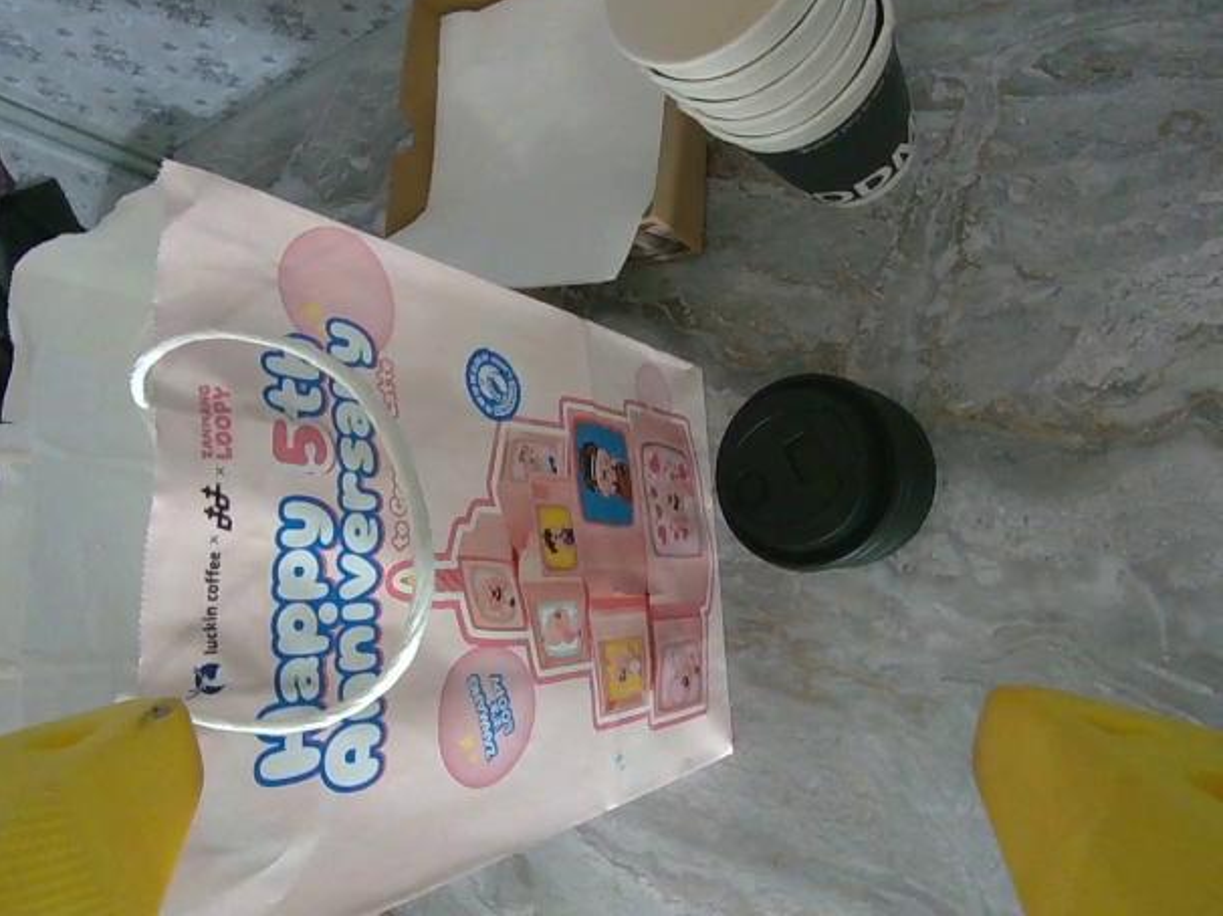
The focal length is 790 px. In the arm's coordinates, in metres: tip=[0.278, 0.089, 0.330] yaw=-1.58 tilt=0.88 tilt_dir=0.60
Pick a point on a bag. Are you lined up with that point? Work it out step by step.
Bag: at (426, 604)
Where the gripper would land if it went straight down: (998, 645)
Offset right in the image: about -0.132 m
Offset up in the image: about 0.020 m
Image right, in the arm's axes = (cos(yaw), sin(yaw)) = (cos(-1.58), sin(-1.58)) = (-0.009, -1.000)
Image up, in the arm's axes = (-sin(yaw), cos(yaw)) = (1.000, -0.009)
Move = offset right * image right + offset up * image up = -0.132 * (-0.009, -1.000) + 0.020 * (1.000, -0.009) = (0.021, 0.132) m
Goal = tip + move = (0.278, 0.089) + (0.021, 0.132) = (0.299, 0.221) m
Length of the move = sqrt(0.021^2 + 0.132^2) = 0.134 m
Lined up (within 0.02 m)? 0.134 >= 0.02, so no
